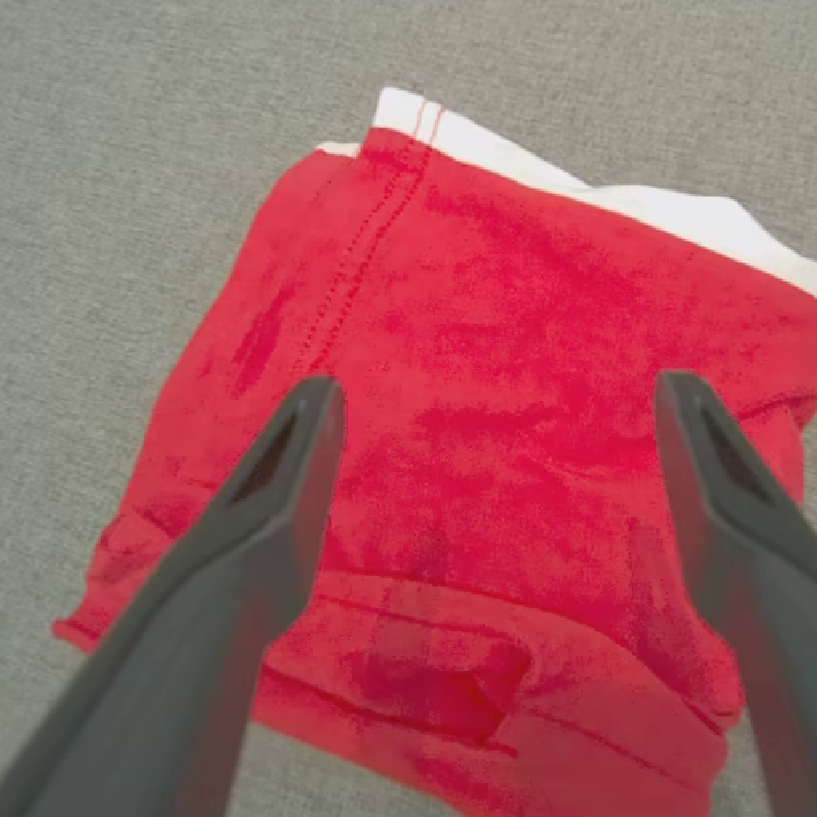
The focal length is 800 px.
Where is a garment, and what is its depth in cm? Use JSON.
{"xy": [499, 662], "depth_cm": 15.9}
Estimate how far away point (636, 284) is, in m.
0.192
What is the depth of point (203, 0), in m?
0.305
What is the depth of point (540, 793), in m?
0.156
